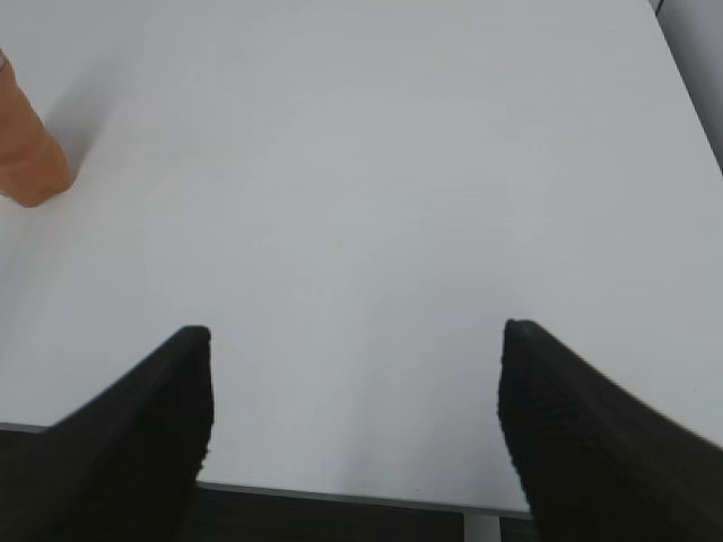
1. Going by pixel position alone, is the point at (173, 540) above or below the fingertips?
below
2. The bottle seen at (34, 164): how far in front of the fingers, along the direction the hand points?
roughly 11.5 in
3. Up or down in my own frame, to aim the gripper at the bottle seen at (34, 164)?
down
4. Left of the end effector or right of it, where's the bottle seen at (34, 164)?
left
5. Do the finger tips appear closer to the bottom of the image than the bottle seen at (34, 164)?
yes
